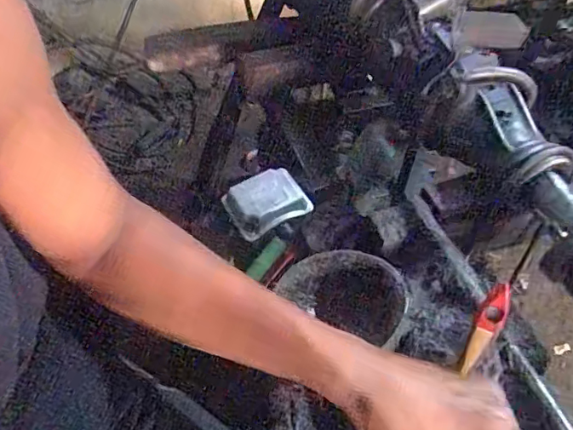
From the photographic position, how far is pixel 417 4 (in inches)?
22.11

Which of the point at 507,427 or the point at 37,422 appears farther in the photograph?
the point at 37,422

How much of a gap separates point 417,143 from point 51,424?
0.512 m

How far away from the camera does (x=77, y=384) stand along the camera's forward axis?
1.175ft

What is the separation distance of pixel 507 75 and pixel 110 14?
1401mm

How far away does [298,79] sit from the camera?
2.445 feet

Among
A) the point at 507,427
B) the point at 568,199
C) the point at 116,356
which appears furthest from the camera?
the point at 568,199

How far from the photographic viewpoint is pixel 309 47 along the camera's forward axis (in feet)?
2.362

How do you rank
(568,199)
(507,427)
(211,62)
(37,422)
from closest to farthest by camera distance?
(507,427) → (37,422) → (568,199) → (211,62)

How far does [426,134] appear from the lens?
0.642 metres

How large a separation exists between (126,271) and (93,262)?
26mm

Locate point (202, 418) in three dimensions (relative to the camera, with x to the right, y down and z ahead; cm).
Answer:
(-6.9, 16.6, 41.2)

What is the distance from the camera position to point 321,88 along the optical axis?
0.729 metres

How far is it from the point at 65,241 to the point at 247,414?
21.1 centimetres

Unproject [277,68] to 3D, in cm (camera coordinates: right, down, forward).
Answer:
(-1.5, -22.4, 75.8)

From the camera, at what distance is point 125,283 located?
355 mm

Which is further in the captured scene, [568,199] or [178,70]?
[178,70]

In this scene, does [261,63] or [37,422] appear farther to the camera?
[261,63]

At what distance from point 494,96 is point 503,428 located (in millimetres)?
339

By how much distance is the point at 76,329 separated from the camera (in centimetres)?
35.8

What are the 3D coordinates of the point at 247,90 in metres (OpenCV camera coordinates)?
(-0.064, -0.203, 0.808)

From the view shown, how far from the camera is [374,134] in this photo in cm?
68.4

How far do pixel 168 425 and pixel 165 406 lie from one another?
0.014 meters
